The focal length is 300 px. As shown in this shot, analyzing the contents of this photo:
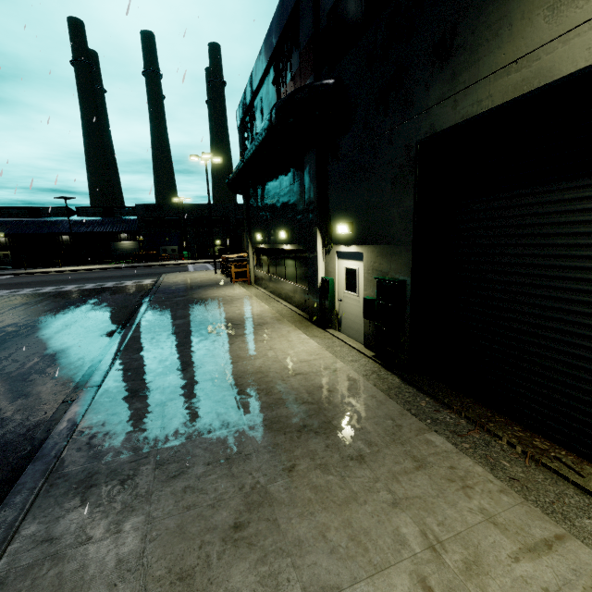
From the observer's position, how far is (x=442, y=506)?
122 inches

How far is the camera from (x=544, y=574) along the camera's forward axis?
2.45 metres

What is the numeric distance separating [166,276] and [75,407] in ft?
75.6

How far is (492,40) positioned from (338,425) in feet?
19.1

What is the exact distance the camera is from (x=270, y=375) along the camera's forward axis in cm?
629

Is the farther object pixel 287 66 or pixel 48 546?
pixel 287 66

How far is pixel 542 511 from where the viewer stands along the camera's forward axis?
3154mm

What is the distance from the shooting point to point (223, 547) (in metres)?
2.78

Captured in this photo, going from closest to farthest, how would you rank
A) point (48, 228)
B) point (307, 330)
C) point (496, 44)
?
point (496, 44)
point (307, 330)
point (48, 228)

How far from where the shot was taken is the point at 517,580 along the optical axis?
7.95ft

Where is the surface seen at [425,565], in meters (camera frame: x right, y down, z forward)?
(1.12, 2.33, 2.56)

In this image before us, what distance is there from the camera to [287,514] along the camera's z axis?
3082 millimetres

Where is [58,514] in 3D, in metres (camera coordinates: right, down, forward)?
(-2.56, 2.36, 3.19)

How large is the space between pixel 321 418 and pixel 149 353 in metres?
5.29

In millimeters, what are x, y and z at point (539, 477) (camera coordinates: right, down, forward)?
(2956, 2204, 3590)

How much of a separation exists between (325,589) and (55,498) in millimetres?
3169

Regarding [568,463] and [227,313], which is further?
[227,313]

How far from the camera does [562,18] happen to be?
10.8 ft

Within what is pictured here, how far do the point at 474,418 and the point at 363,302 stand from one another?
11.2 ft

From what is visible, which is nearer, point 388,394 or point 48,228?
point 388,394

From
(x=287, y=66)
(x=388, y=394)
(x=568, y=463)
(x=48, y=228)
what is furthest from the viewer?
(x=48, y=228)

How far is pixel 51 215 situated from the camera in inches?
2208

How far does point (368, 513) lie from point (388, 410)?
6.52 feet
